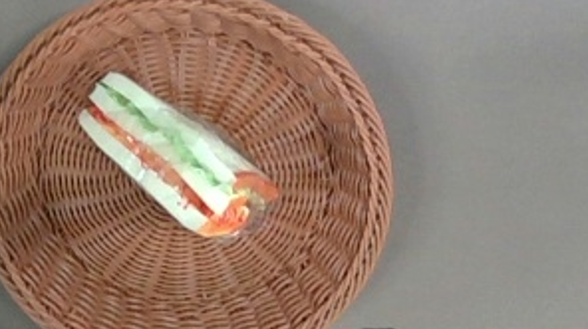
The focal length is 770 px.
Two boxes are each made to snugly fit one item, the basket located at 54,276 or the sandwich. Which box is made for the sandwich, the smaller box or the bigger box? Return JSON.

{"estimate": "the smaller box"}

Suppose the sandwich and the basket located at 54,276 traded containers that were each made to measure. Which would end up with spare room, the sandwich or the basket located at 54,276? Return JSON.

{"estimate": "the sandwich"}

